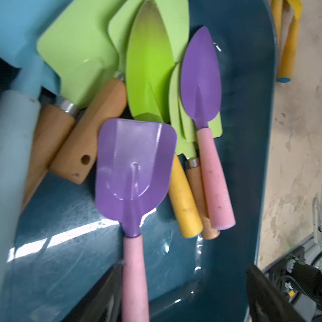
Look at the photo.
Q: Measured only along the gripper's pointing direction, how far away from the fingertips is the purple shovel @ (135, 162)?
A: 74 mm.
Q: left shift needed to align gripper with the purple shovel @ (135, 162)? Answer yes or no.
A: Yes.
